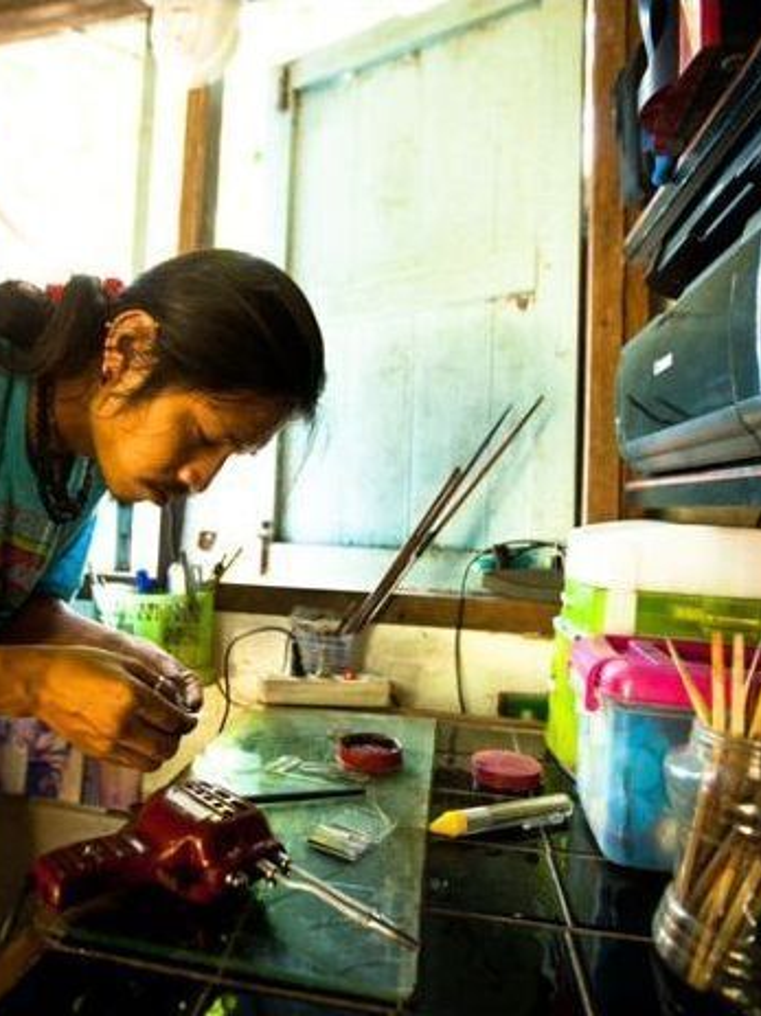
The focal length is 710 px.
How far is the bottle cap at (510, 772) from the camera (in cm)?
105.4
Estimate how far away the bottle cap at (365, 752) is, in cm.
105.9
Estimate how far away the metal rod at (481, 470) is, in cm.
168.4
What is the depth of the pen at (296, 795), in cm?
96.3
